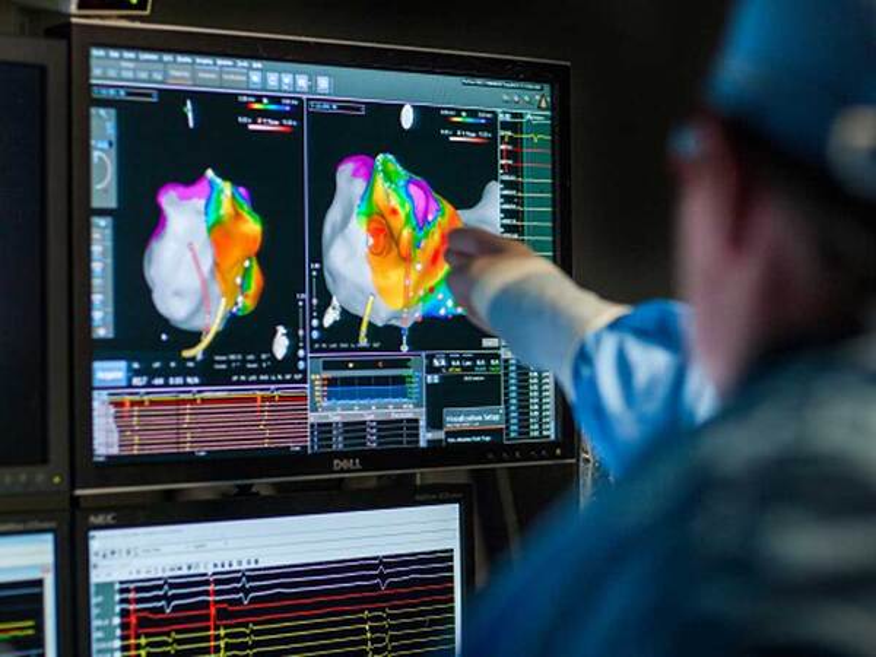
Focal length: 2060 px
1. Tell me the width of the computer monitor near x=300, y=254 in the real world.
[a] 0.80 m
[b] 0.45 m
[b]
